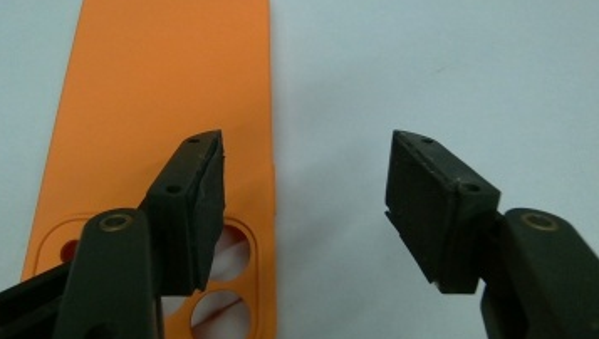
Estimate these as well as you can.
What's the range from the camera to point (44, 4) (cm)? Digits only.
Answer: 14.8
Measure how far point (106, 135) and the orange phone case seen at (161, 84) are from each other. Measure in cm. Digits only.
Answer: 2.6
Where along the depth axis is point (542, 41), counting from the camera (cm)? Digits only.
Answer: 17.0
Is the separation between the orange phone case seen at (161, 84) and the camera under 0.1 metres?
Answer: Nope
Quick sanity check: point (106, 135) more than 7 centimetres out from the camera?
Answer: Yep
